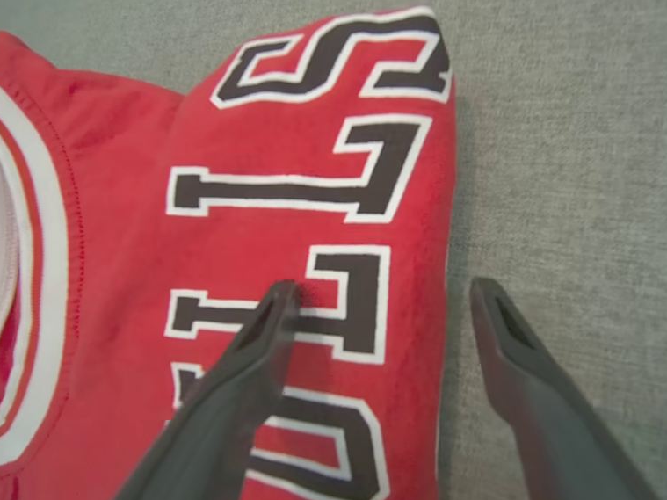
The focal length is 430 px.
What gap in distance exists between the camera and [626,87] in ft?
0.348

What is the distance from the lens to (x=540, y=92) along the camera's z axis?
117 millimetres

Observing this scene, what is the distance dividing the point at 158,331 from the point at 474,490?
10.9 centimetres

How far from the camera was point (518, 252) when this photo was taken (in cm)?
10.9

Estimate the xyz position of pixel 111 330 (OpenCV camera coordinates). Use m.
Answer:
(-0.080, 0.029, 0.161)

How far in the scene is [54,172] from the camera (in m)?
0.193

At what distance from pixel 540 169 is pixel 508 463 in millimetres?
75

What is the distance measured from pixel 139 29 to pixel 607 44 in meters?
0.212

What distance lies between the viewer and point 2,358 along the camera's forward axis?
194 mm

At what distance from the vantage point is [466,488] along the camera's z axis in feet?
0.339

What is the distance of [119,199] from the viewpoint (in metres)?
0.182

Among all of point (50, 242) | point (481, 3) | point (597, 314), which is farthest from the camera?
point (50, 242)

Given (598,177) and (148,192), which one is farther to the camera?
(148,192)

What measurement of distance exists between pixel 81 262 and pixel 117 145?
5.1cm

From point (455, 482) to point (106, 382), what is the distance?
0.410ft

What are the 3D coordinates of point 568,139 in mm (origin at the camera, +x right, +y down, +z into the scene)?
(62, -29, 110)

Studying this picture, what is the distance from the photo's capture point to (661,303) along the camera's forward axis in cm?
9.2

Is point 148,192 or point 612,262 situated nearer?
point 612,262

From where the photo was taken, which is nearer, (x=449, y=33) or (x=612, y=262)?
(x=612, y=262)

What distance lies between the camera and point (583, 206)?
0.342ft

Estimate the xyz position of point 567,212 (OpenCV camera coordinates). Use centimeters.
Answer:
(6.0, -1.0, 10.6)

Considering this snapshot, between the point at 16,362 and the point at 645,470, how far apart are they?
225mm

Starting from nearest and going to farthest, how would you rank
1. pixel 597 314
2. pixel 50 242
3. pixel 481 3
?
pixel 597 314, pixel 481 3, pixel 50 242
